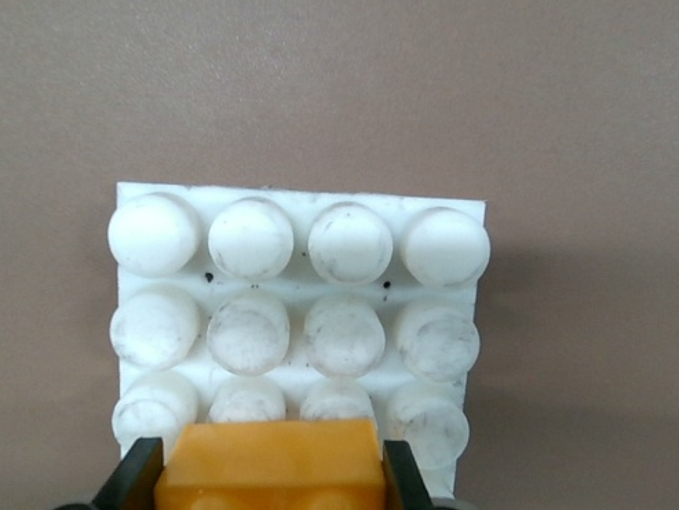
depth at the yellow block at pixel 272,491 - 13.5 cm
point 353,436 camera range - 16.0 cm
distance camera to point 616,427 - 21.3 cm
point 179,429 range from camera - 17.4 cm
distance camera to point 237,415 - 17.5 cm
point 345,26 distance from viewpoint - 17.9 cm
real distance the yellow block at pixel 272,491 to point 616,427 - 14.7 cm
